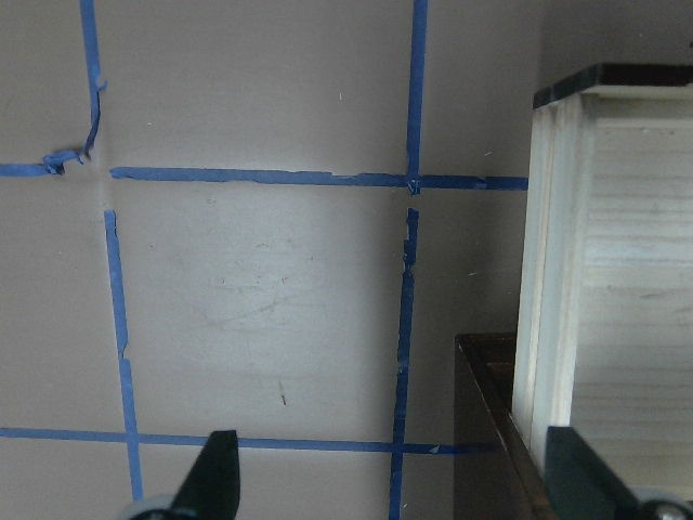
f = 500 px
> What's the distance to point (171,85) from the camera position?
Approx. 37.7 centimetres
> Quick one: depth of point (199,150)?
Approx. 38.8 centimetres
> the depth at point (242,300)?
Approx. 41.9 centimetres
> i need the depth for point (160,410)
Approx. 44.9 centimetres
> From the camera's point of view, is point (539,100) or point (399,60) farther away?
Point (399,60)
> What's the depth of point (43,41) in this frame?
Approx. 37.1 centimetres
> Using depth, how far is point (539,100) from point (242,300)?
Approx. 27.2 centimetres
